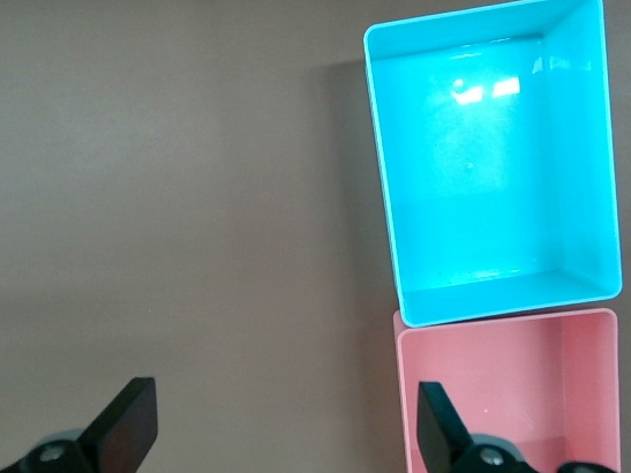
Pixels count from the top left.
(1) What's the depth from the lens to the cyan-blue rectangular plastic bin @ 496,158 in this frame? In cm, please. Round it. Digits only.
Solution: 56
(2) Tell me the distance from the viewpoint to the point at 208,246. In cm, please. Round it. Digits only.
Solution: 58
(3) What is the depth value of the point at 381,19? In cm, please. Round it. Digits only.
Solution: 54
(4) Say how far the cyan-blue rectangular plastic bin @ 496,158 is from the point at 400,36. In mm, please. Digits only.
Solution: 198
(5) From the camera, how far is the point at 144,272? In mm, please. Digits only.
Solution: 591
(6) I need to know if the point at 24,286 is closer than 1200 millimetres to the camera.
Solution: yes
